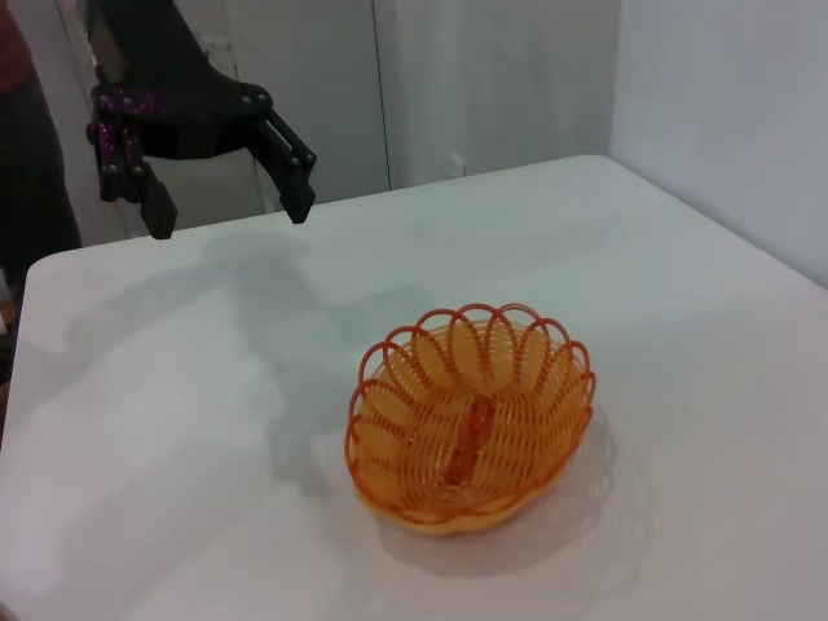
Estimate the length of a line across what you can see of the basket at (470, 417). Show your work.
Physical span ≈ 13.6 cm
Opposite edges: (349, 419), (589, 419)
Span in the image = 589 - 349 = 240 px
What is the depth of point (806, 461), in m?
0.479
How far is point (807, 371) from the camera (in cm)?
55.3
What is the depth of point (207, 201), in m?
2.079
